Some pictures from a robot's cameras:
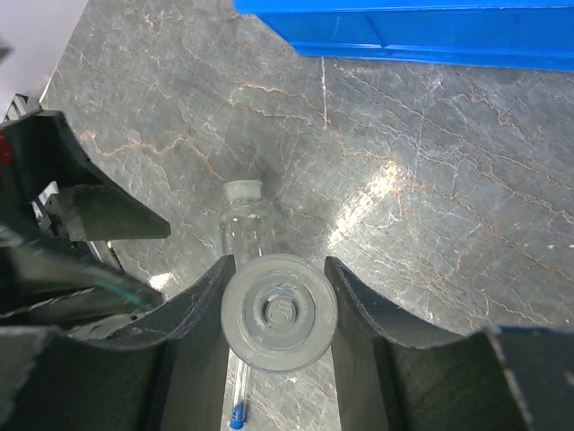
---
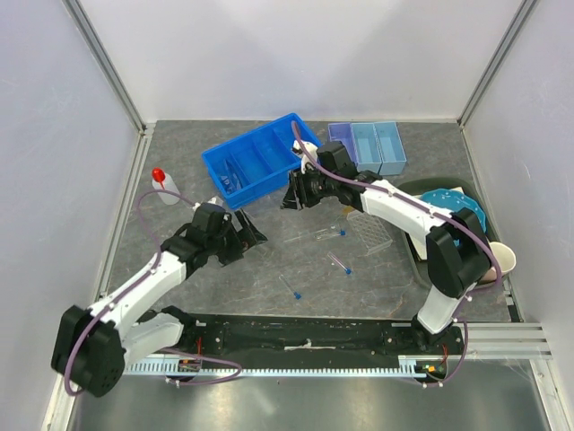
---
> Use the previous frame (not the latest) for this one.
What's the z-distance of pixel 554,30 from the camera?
Approximately 179 mm.
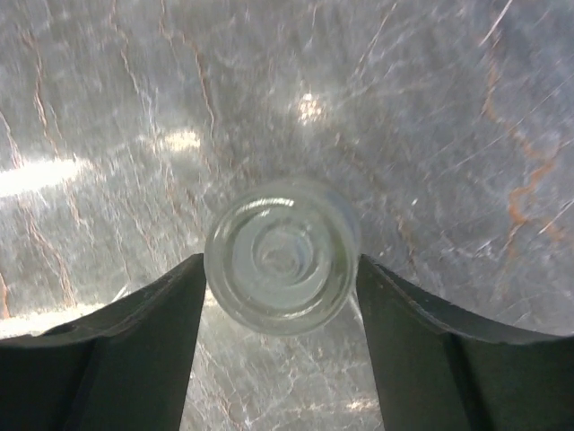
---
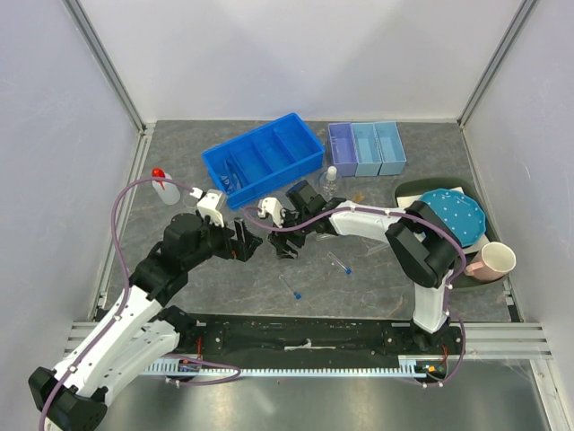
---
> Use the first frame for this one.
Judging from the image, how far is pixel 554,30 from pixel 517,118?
About 58 mm apart.
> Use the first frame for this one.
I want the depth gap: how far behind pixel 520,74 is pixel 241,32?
By about 115 mm.
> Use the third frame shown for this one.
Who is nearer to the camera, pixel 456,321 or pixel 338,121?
Closer: pixel 456,321
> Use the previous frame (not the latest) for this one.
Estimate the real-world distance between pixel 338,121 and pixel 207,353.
About 137 mm apart.
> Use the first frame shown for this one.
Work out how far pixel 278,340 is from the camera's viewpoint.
I'd estimate 107 mm.
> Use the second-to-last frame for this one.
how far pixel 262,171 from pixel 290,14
Roughly 76 mm.
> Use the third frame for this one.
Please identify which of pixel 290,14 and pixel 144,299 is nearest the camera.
It's pixel 144,299.
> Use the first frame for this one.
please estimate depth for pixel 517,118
Close to 226 mm.
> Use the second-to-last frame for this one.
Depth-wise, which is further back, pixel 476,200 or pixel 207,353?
pixel 207,353
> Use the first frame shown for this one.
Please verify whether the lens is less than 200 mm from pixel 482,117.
no
